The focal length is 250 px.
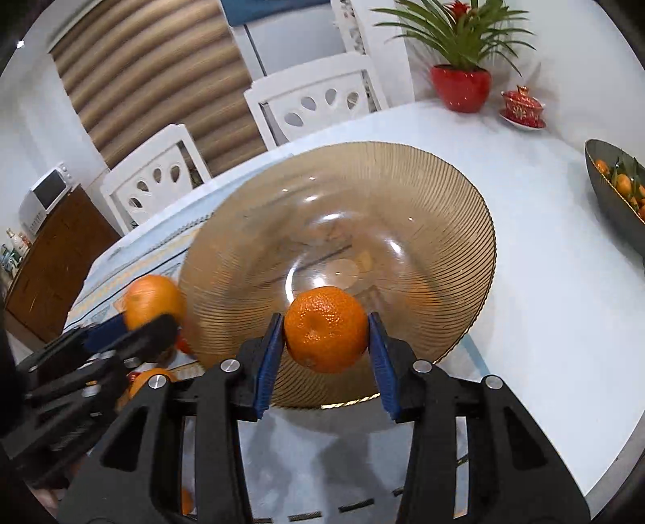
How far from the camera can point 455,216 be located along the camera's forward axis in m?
0.188

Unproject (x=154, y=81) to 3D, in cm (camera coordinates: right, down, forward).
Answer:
(-113.0, -119.2, 106.0)

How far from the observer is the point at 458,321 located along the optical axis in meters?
0.130

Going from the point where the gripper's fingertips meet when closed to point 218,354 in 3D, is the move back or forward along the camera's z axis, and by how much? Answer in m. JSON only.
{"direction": "forward", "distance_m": 0.035}

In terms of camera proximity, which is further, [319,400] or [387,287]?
[387,287]

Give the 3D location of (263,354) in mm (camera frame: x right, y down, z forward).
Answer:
(-22, 35, 85)

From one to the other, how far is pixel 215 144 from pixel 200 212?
1.436 m

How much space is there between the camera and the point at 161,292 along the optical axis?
12.3 centimetres

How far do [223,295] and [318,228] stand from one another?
13.3 centimetres

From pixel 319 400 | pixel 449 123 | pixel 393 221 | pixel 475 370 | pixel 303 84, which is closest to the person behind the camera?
pixel 319 400

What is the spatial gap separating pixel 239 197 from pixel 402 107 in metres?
0.527

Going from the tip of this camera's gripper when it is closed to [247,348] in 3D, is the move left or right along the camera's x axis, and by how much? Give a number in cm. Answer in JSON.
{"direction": "left", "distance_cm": 3.0}

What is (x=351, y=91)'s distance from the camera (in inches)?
22.98

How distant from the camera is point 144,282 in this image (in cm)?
12.2

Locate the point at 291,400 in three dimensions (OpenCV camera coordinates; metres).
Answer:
(-0.017, 0.078, 0.121)

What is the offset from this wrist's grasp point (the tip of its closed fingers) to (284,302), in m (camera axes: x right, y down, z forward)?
(-0.039, 0.008, 0.117)

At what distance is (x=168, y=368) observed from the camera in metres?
0.228

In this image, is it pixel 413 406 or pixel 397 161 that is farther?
pixel 397 161

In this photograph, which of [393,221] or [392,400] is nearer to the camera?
[392,400]

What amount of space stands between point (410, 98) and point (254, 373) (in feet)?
2.452

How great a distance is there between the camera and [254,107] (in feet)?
1.804

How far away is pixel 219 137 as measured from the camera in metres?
1.521

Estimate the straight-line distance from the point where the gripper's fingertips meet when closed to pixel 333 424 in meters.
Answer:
0.094

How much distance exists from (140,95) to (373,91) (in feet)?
5.288

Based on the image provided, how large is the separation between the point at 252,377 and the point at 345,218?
0.779 ft

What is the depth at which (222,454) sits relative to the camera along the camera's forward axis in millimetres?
41

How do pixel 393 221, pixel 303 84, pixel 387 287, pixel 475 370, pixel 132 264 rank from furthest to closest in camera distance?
pixel 303 84
pixel 132 264
pixel 393 221
pixel 387 287
pixel 475 370
